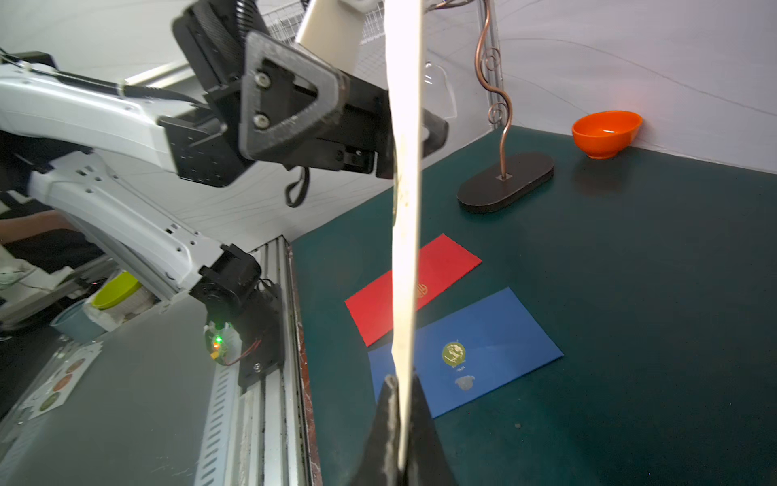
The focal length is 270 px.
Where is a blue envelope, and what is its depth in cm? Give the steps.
Pixel: (489, 343)
Opposite edges: (461, 309), (498, 387)
Span in the image = √((498 − 461)² + (387 − 309)²) = 86 px
Actual span ≈ 10.4 cm
Distance from the camera = focal length × actual span ÷ span in the image = 270 × 10.4 ÷ 86 = 32.7 cm
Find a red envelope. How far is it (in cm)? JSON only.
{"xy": [446, 262], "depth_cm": 47.3}
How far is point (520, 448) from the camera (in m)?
0.258
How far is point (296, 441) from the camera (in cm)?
32.2
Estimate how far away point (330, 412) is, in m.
0.338
